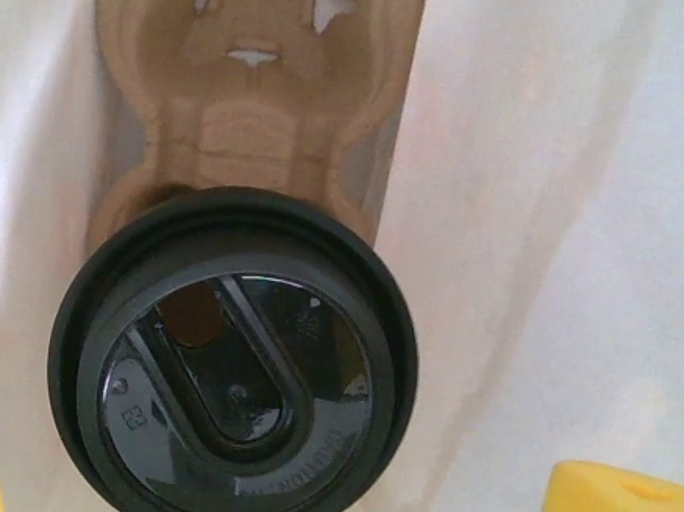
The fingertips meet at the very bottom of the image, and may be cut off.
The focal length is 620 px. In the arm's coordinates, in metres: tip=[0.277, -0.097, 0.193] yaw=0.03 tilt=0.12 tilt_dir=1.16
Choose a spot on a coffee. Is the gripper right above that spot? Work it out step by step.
Coffee: at (231, 369)
Where the gripper would land: (261, 351)
Gap right in the image ≈ -0.006 m
Gap up in the image ≈ -0.004 m
Image right, in the arm's axes = (cos(yaw), sin(yaw)) = (cos(0.03), sin(0.03)) = (1.000, 0.030)
Image up, in the arm's axes = (-sin(yaw), cos(yaw)) = (-0.030, 1.000)
Move = gap right × image right + gap up × image up = -0.006 × (1.000, 0.030) + (-0.004) × (-0.030, 1.000) = (-0.006, -0.004) m
Target = tip + move = (0.277, -0.097) + (-0.006, -0.004) = (0.271, -0.101) m
Length of the move = √((-0.006)² + (-0.004)²) = 0.007 m
Lined up (within 0.02 m)? 0.007 < 0.02, so yes
